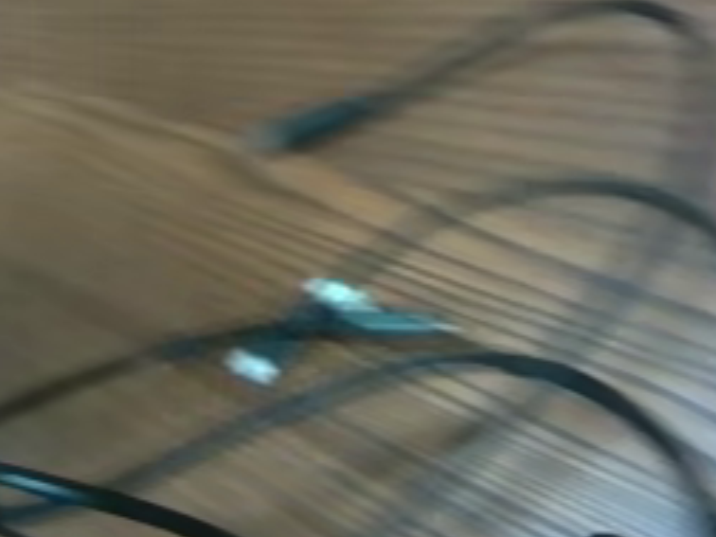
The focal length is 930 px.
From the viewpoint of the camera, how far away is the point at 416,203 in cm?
29.2

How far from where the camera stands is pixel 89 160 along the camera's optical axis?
14.01 inches

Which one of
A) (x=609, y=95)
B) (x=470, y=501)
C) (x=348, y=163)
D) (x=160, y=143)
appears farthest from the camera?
(x=160, y=143)

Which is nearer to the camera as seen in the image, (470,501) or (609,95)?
(470,501)

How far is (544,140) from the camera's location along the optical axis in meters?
0.282

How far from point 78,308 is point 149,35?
117 millimetres

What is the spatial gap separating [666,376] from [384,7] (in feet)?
0.499

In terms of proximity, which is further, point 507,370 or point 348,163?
point 348,163

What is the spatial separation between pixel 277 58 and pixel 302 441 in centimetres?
13.9

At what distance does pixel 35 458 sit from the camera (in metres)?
0.317

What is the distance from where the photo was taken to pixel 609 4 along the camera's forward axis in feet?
0.950

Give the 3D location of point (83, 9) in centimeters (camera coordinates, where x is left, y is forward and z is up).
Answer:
(12.0, 39.0, 11.4)

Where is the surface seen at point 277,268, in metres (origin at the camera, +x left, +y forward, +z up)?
(0.027, 0.304, 0.000)

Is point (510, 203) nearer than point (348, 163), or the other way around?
point (510, 203)

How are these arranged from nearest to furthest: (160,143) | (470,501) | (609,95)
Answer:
(470,501), (609,95), (160,143)

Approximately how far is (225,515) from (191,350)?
0.056 m

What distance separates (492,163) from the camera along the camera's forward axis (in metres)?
0.286

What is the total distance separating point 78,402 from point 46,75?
153 mm

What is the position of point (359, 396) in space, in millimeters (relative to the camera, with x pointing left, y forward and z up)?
(1, 277, -37)

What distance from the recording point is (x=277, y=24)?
0.340m

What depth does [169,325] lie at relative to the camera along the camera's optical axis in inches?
12.32

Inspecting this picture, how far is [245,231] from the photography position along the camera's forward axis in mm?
314

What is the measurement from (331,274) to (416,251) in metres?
0.028
